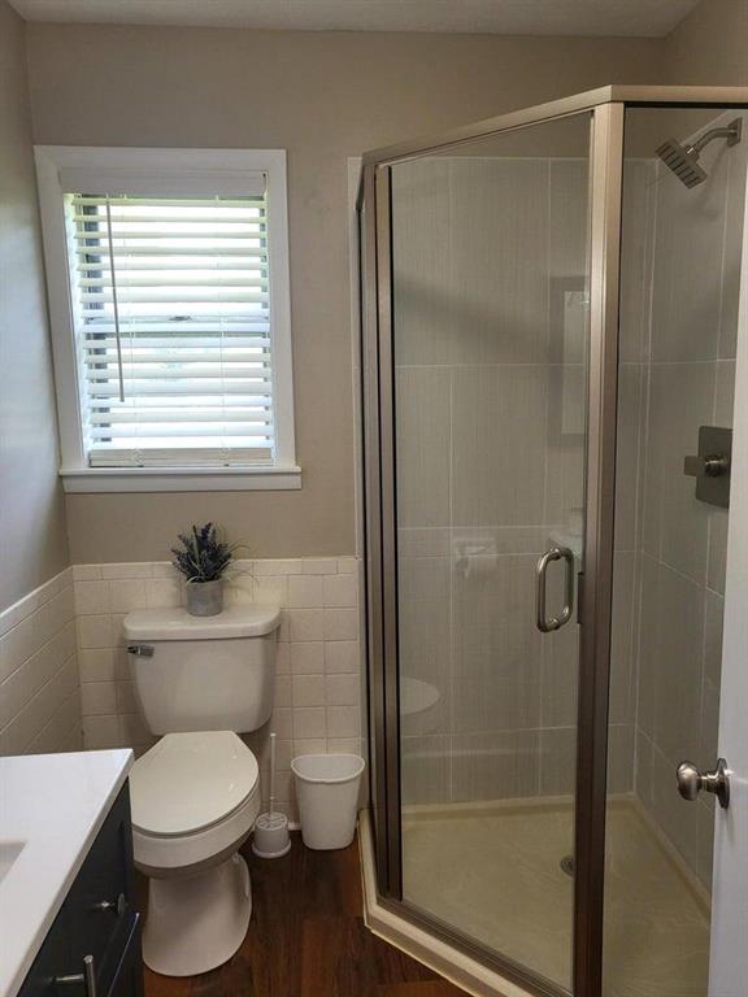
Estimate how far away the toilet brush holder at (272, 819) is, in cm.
234.5
